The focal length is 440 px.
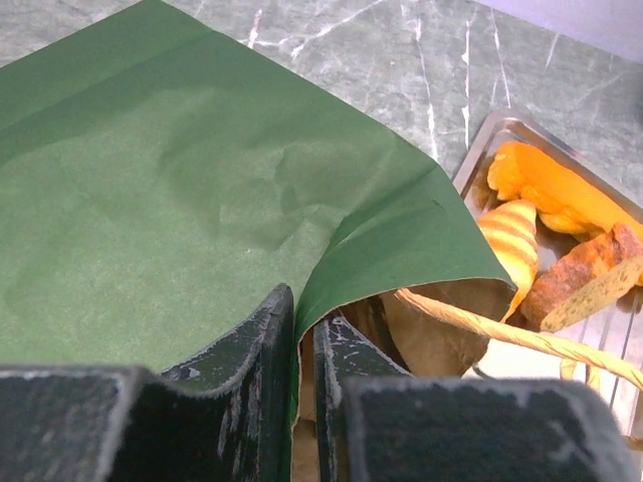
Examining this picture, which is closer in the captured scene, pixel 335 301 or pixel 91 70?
pixel 335 301

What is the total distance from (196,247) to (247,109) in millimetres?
99

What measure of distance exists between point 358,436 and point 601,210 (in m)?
0.44

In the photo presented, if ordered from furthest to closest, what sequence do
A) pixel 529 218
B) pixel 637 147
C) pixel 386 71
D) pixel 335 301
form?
pixel 637 147 > pixel 386 71 > pixel 529 218 > pixel 335 301

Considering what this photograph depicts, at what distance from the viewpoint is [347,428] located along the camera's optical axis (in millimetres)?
33

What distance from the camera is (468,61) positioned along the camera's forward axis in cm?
46.3

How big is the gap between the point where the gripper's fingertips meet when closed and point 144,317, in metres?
0.14

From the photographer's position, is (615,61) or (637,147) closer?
(637,147)

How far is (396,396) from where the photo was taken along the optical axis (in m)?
0.03

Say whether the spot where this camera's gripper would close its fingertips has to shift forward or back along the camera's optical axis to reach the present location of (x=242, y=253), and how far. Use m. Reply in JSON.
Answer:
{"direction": "forward", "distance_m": 0.116}

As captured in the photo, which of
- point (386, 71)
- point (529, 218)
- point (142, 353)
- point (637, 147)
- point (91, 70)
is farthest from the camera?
point (637, 147)

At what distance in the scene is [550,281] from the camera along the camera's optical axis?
0.34m

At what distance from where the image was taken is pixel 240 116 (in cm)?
28.8

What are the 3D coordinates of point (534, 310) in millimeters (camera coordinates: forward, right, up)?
(342, 169, -55)

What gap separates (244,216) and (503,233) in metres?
0.21

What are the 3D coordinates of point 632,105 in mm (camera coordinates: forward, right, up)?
(515, 371, 161)

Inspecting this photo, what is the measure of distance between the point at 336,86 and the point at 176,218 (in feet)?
0.70

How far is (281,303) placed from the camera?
12.1 centimetres

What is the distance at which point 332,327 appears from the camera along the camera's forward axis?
4.05 inches

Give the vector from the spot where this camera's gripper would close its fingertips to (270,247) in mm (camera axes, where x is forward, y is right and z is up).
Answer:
(117, -24, 14)

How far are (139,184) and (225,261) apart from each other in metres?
0.07

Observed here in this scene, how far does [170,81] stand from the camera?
11.88 inches

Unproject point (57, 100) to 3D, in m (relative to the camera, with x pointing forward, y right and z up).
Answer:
(0.294, -0.181, 0.096)

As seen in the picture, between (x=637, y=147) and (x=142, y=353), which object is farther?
(x=637, y=147)

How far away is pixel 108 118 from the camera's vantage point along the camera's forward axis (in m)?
0.28

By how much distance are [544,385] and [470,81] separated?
1.558 feet

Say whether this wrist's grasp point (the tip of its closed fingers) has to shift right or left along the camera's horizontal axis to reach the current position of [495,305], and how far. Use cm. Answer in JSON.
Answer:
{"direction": "right", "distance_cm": 6.9}
